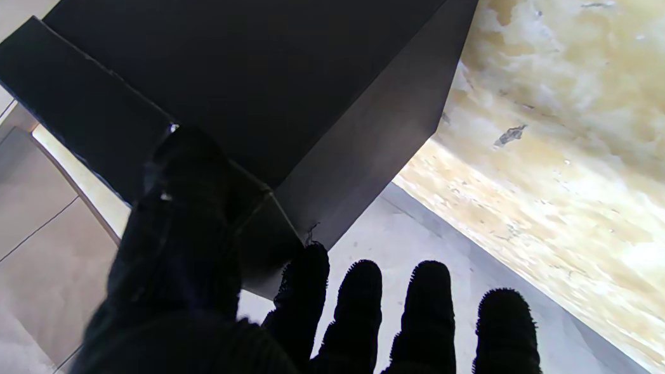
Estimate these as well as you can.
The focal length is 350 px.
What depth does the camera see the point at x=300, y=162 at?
~11.4cm.
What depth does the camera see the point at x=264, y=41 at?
~12.9cm.
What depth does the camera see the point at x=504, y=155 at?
~23.6cm.
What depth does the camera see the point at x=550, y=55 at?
~15.6cm.
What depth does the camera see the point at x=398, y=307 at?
~43.8cm.
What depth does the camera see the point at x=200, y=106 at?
~12.3cm.
